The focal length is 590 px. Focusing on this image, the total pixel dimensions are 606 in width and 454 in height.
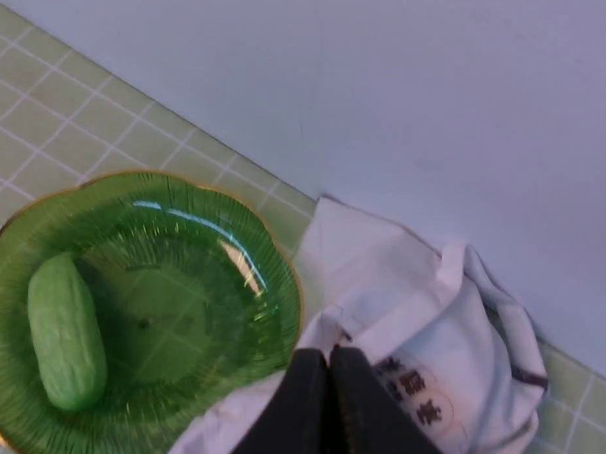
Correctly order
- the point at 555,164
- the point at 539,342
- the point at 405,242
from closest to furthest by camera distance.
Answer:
the point at 555,164 → the point at 405,242 → the point at 539,342

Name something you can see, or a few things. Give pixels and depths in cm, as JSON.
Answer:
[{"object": "plate", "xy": [194, 196], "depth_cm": 50.5}, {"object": "bag", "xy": [401, 287], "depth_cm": 45.0}]

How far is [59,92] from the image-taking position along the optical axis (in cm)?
57.8

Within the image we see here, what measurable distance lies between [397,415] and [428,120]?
0.32m

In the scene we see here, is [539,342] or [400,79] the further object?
[539,342]

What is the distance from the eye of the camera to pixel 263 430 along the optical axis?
0.275 feet

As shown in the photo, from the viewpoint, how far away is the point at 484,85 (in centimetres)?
33.7

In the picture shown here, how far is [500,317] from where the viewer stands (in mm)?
503

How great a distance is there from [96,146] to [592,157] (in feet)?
1.38

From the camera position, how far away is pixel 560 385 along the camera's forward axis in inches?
20.45

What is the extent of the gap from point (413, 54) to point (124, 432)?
1.092 ft

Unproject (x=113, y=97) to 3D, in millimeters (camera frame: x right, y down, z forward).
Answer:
(-185, -127, 583)

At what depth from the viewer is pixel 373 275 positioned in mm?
452

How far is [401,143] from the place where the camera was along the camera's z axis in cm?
42.3

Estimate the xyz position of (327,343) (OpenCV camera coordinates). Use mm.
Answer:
(17, 83, 419)

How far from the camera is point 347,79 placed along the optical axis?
40.1cm

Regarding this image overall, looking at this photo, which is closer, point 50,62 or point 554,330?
point 554,330

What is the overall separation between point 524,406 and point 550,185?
0.20 m
